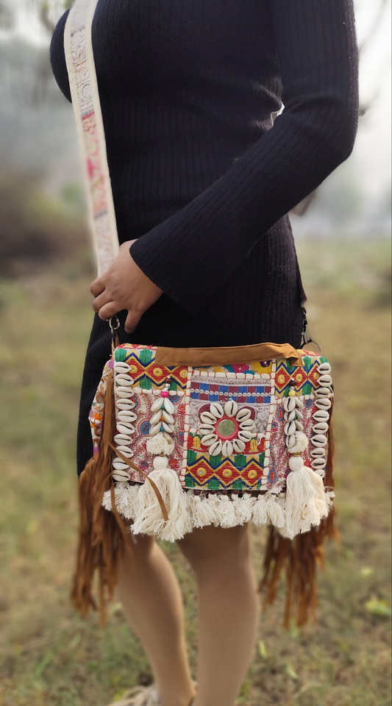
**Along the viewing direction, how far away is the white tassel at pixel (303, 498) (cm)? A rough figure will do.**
About 100cm.

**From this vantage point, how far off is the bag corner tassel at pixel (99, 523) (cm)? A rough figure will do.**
About 107cm.

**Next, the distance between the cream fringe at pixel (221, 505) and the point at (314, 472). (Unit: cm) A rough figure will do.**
About 13cm.

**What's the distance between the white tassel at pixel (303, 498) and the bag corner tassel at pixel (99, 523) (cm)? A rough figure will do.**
About 29cm.

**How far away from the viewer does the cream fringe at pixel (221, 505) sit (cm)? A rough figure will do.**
About 99cm.

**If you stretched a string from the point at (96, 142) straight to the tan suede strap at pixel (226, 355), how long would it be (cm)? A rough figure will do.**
About 33cm.

